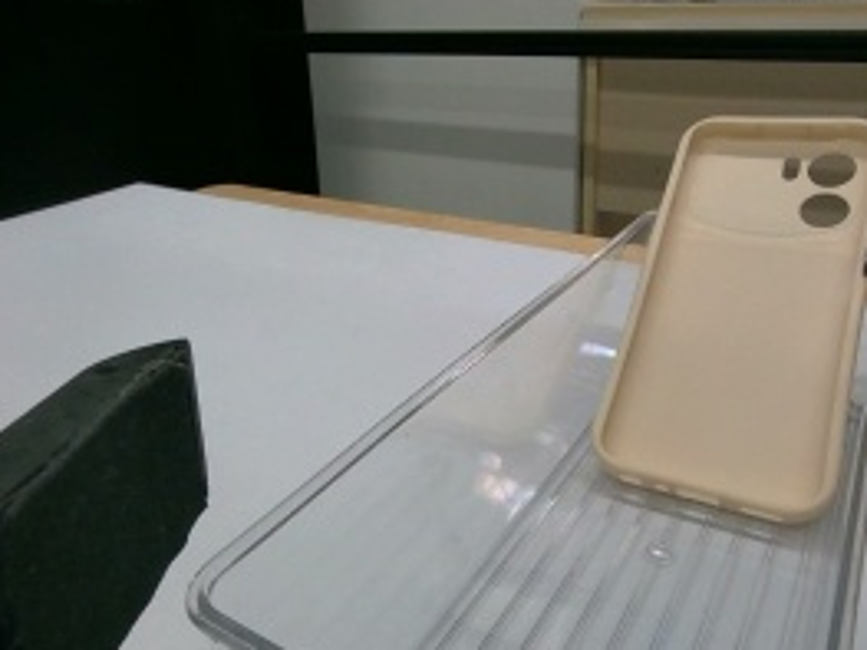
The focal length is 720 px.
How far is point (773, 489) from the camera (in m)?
0.235
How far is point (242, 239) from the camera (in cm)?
53.3
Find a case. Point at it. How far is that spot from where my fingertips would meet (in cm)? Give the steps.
Where the fingertips would meet: at (529, 361), depth ≈ 11.2 cm
Case: at (740, 321), depth ≈ 26.7 cm
Forward = object depth - fingertip depth = 26.7 - 11.2 = 15.5 cm
Right of the fingertips ≈ 9.1 cm
Down from the fingertips ≈ -0.5 cm
Distance = √(forward² + right² + down²) = √(15.5² + 9.1² + (-0.5)²) = 18.0 cm
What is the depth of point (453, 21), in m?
1.557
